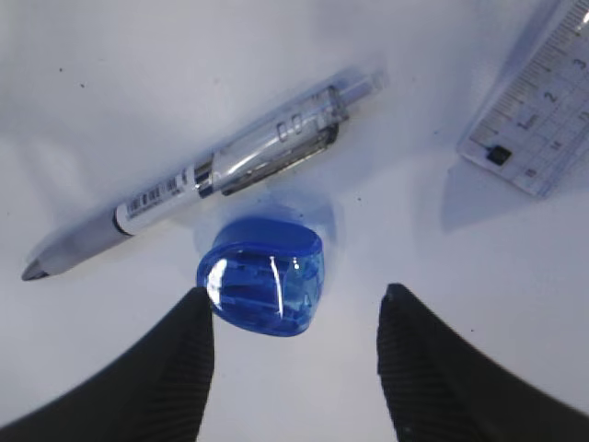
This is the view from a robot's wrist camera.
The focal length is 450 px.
sideways move needed to align with the ruler at (528, 140)? [cm] Around 6.6 centimeters to the right.
Left/right offset of the pen at (304, 128) with respect to the end effector? [cm] Just about 0.4 centimeters to the right.
whats the distance gripper tips -> the blue pencil sharpener at (260, 273)
[cm] Roughly 2.4 centimeters.
Tell me the up/down offset of the ruler at (528, 140) relative to the end effector's line of sight in the wrist image. [cm] Moving 3.7 centimeters up aligns it.
Along the approach vector, what's the offset from the TCP to the ruler at (528, 140)? [cm] Approx. 2.1 centimeters.
How far ahead along the tool axis is the pen at (304, 128) from the TCP? [cm] Something like 2.5 centimeters.
